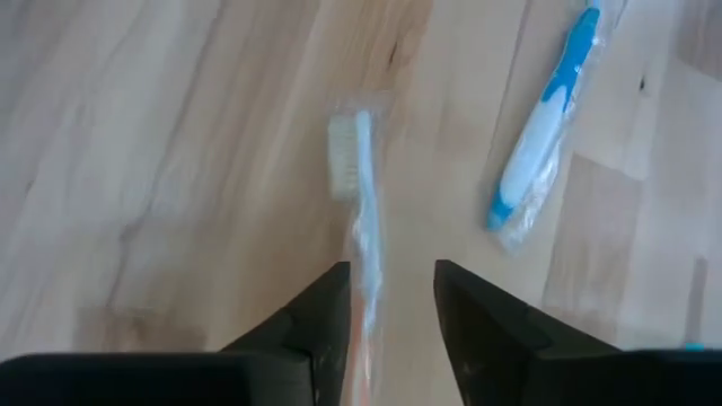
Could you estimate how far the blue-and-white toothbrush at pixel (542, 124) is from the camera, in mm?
158
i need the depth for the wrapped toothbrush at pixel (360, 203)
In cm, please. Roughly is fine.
14
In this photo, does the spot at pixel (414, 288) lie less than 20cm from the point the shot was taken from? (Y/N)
Y
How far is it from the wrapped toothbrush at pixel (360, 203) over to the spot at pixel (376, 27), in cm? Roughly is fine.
7
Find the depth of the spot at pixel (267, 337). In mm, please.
61
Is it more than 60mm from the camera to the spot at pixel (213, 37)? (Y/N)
Y
